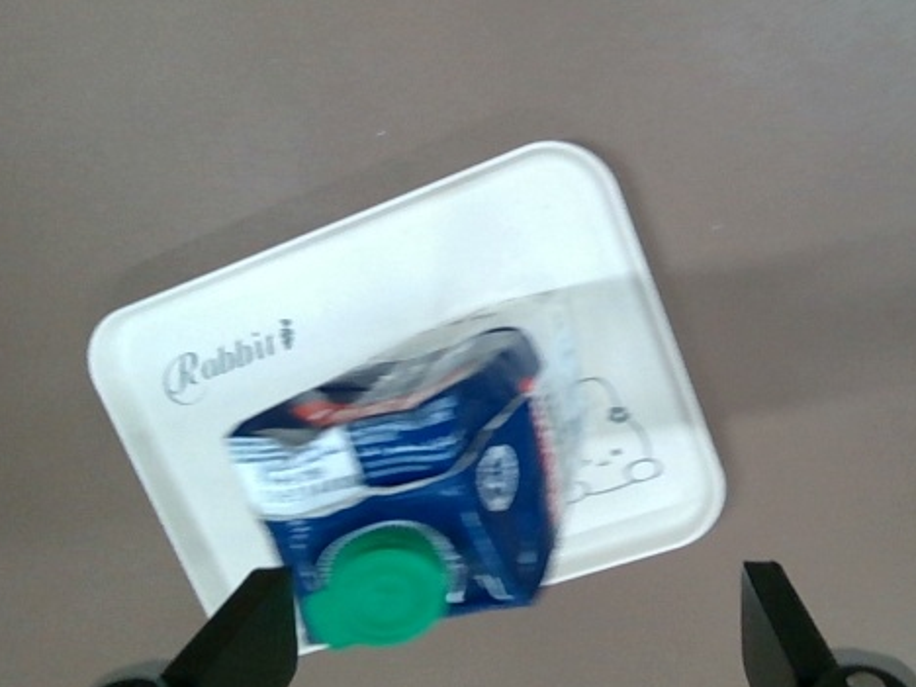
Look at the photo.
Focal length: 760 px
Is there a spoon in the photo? No, there isn't
Would a 4 cm advance of the TCP along its approach vector fall short of the carton located at 429,484? True or false? false
In the left-right direction, how far is the carton located at 429,484 from the fingers? A rough figure will do. left: 2 cm
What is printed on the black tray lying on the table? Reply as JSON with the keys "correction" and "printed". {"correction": "The tray is white, not black", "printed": "The word Rabbit and a line drawing of a cartoon animal"}
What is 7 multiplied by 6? 42
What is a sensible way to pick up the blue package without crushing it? Grip its sides gently
